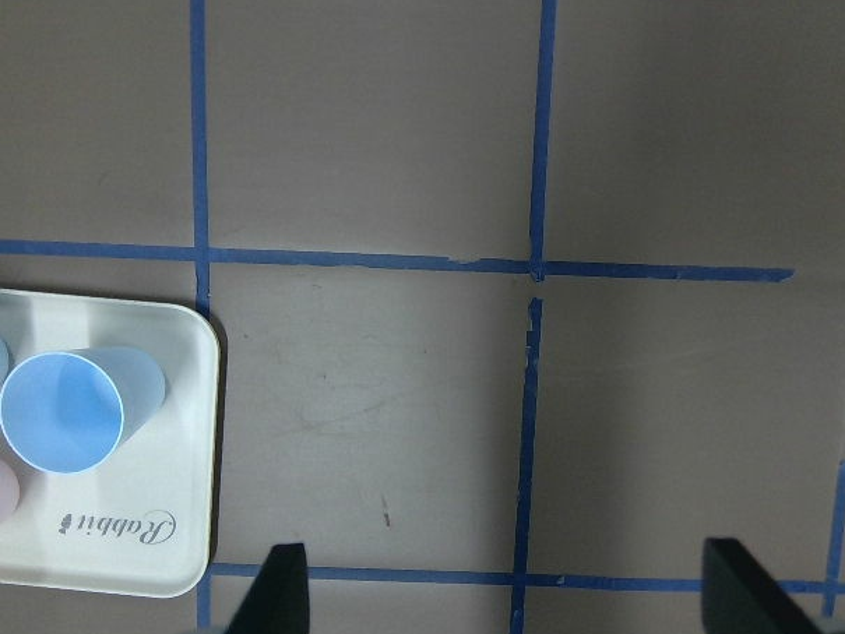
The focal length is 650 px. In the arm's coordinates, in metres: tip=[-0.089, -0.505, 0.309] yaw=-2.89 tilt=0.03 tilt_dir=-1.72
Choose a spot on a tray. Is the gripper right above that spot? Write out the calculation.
Tray: at (122, 528)
Where the gripper would land: (466, 365)
Offset right in the image ≈ -0.262 m
Offset up in the image ≈ -0.120 m
Image right, in the arm's axes = (cos(yaw), sin(yaw)) = (cos(-2.89), sin(-2.89)) = (-0.969, -0.249)
Image up, in the arm's axes = (-sin(yaw), cos(yaw)) = (0.249, -0.969)
Move = offset right · image right + offset up · image up = -0.262 · (-0.969, -0.249) + (-0.120) · (0.249, -0.969) = (0.224, 0.182) m
New position = tip + move = (-0.089, -0.505) + (0.224, 0.182) = (0.135, -0.323) m
Distance to move = √(0.224² + 0.182²) = 0.289 m
Lined up (within 0.02 m)? 0.289 ≥ 0.02, so no
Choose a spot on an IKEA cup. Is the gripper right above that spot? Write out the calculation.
IKEA cup: at (73, 404)
Where the gripper would land: (466, 365)
Offset right in the image ≈ -0.274 m
Offset up in the image ≈ -0.017 m
Image right, in the arm's axes = (cos(yaw), sin(yaw)) = (cos(-2.89), sin(-2.89)) = (-0.969, -0.249)
Image up, in the arm's axes = (-sin(yaw), cos(yaw)) = (0.249, -0.969)
Move = offset right · image right + offset up · image up = -0.274 · (-0.969, -0.249) + (-0.017) · (0.249, -0.969) = (0.261, 0.085) m
New position = tip + move = (-0.089, -0.505) + (0.261, 0.085) = (0.172, -0.420) m
Distance to move = √(0.261² + 0.085²) = 0.274 m
Lined up (within 0.02 m)? 0.274 ≥ 0.02, so no
